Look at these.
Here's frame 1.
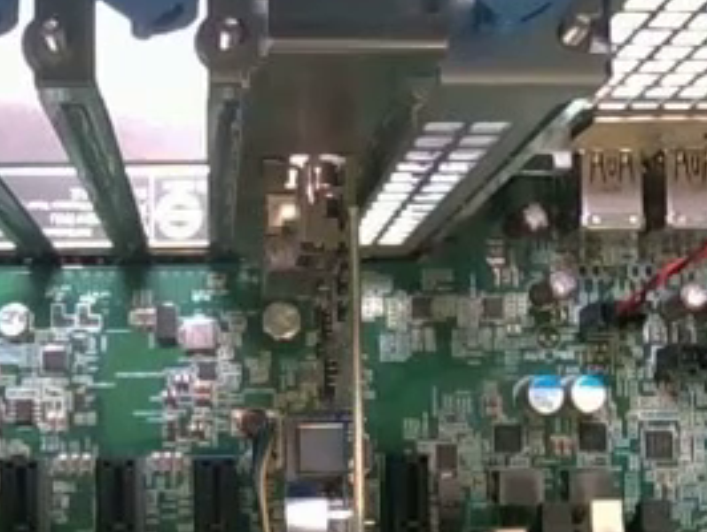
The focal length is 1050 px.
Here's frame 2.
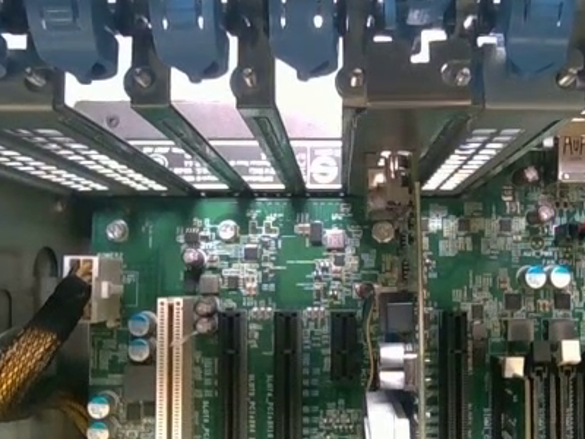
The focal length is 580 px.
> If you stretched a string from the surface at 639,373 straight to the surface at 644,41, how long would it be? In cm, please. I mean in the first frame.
8.8 centimeters
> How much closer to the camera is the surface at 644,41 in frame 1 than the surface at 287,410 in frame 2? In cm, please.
3.5 centimeters
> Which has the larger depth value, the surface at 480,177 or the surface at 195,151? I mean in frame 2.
the surface at 480,177
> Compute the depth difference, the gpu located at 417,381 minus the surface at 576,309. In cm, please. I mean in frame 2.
-5.9 centimeters
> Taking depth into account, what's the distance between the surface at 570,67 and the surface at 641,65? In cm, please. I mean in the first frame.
6.1 centimeters
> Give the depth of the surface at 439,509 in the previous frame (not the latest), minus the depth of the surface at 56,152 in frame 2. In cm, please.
7.3 centimeters
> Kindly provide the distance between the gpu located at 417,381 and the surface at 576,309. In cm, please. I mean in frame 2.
9.5 centimeters
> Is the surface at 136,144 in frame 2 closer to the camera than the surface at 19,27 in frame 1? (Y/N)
N
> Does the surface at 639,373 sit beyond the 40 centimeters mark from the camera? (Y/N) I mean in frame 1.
N
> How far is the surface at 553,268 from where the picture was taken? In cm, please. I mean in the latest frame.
20.5 centimeters
